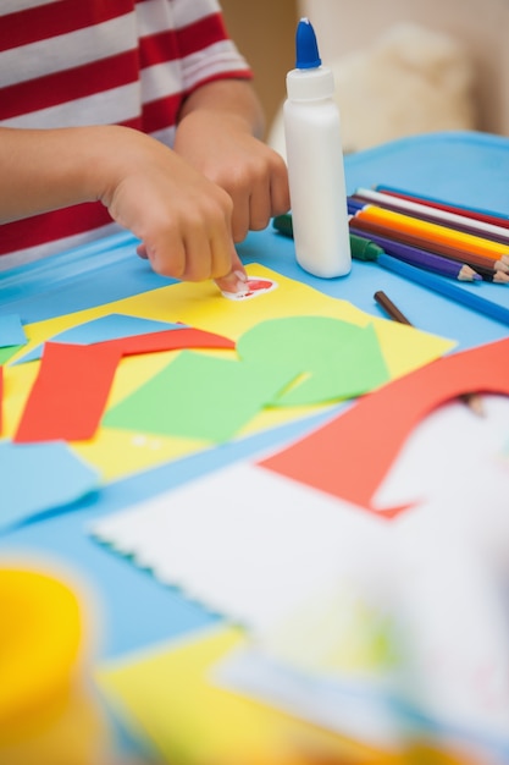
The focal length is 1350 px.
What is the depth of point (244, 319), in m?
0.679
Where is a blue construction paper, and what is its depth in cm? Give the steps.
Pixel: (105, 331)
Endpoints: (17, 361), (183, 324)
Apparent size = √((183 - 17)² + (361 - 324)²) = 170 px
Actual size ≈ 8.6 cm
Distance = focal length × actual size / apparent size = 1350 × 8.6 / 170 = 68.3 cm
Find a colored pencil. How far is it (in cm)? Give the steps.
Pixel: (424, 258)
Endpoints: (350, 231), (508, 280)
Apparent size = √((508 - 350)² + (280 - 231)²) = 165 px
Actual size ≈ 8.6 cm
Distance = focal length × actual size / apparent size = 1350 × 8.6 / 165 = 70.4 cm
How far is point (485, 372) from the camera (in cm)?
60.0
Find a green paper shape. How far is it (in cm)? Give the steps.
Pixel: (200, 397)
Endpoints: (103, 419), (291, 378)
Apparent size = √((291 - 103)² + (419 - 378)²) = 192 px
Actual size ≈ 8.7 cm
Distance = focal length × actual size / apparent size = 1350 × 8.7 / 192 = 61.2 cm
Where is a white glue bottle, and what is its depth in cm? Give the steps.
Pixel: (315, 163)
Endpoints: (303, 18), (325, 278)
Apparent size = √((325 - 303)² + (278 - 18)²) = 261 px
Actual size ≈ 13.3 cm
Distance = focal length × actual size / apparent size = 1350 × 13.3 / 261 = 68.8 cm
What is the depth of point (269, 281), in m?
0.723
